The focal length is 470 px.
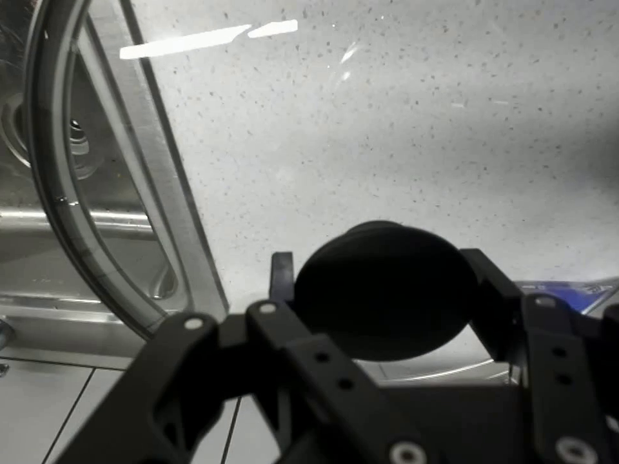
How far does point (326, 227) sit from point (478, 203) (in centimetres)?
11.6

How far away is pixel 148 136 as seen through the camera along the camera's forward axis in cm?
34.5

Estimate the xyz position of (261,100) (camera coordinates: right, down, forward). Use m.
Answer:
(-0.033, -0.088, 0.315)

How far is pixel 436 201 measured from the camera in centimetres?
35.3

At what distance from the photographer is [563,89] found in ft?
0.936

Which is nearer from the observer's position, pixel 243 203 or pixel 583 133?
pixel 583 133

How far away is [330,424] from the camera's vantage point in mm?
80

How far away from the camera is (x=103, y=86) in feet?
1.053

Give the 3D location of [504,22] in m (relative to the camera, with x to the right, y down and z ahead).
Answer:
(0.108, -0.116, 0.264)

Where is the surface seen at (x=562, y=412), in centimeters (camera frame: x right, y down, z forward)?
(4.1, 2.9, 7.8)

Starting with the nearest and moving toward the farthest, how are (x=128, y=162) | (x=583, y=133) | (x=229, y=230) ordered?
(x=583, y=133)
(x=128, y=162)
(x=229, y=230)

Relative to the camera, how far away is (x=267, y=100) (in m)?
0.314

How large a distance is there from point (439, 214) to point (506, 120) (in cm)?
8.6

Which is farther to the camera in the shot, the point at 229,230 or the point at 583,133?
the point at 229,230

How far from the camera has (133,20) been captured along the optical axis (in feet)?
0.947

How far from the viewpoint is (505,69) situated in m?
0.281

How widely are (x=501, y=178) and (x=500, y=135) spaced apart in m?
0.035

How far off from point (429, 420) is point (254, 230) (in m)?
0.320

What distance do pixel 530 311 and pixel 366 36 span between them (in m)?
0.212

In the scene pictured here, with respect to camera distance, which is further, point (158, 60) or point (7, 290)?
point (7, 290)

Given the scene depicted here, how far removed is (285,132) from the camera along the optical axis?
0.328 metres

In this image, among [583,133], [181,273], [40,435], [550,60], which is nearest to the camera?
[550,60]

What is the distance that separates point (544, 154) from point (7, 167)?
1.899 feet
